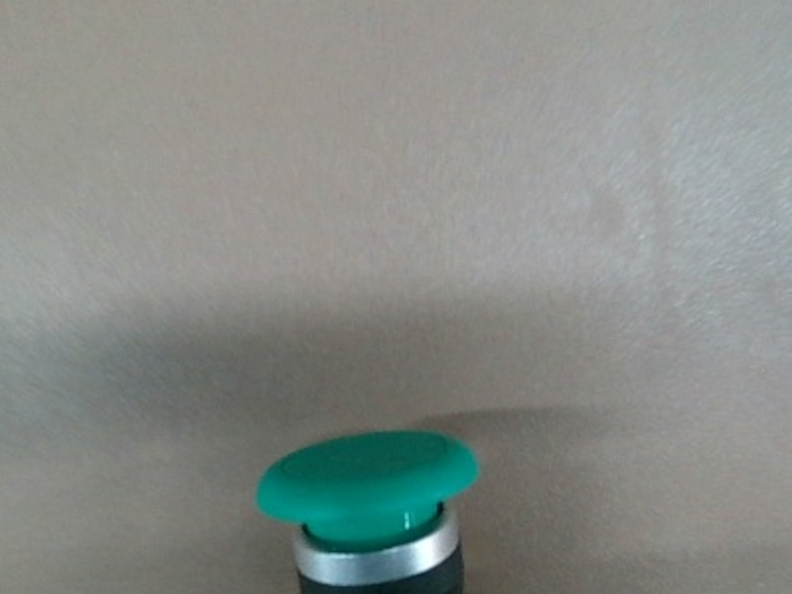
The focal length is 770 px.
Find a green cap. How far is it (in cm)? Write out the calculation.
Location: (362, 494)
Opposite edges: (262, 507), (477, 476)
Size in pixels = sqrt((477 - 262)**2 + (507 - 476)**2) = 217 px
Physical size ~ 3.6 cm
Depth = focal length * physical size / size in pixels = 770 * 3.6 / 217 = 12.8 cm
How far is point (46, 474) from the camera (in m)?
0.174
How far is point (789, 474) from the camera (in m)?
0.164
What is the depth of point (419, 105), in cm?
16.0
